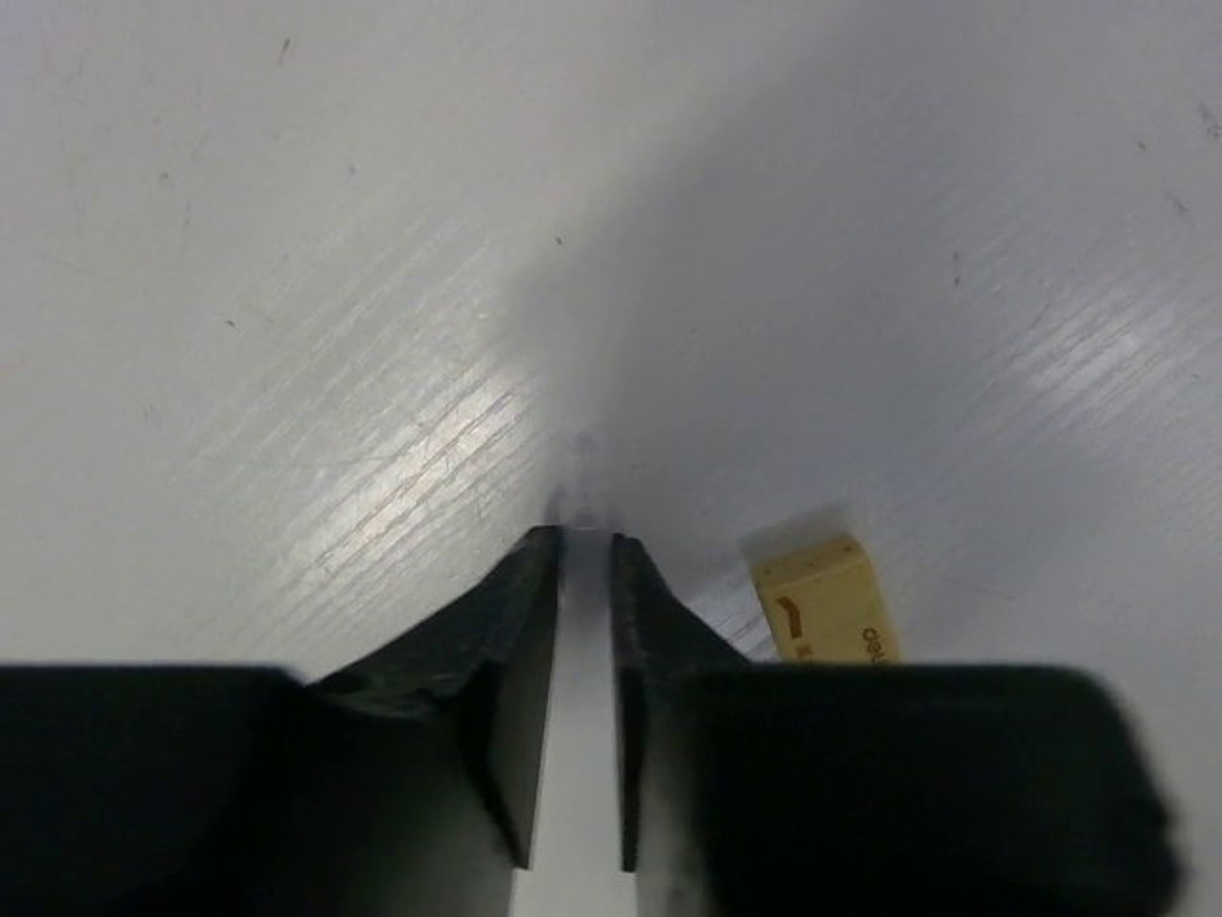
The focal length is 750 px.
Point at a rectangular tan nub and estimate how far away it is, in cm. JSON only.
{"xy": [821, 597], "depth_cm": 14.1}
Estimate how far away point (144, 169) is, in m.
0.135
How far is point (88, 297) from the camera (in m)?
0.142
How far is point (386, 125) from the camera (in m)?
0.131
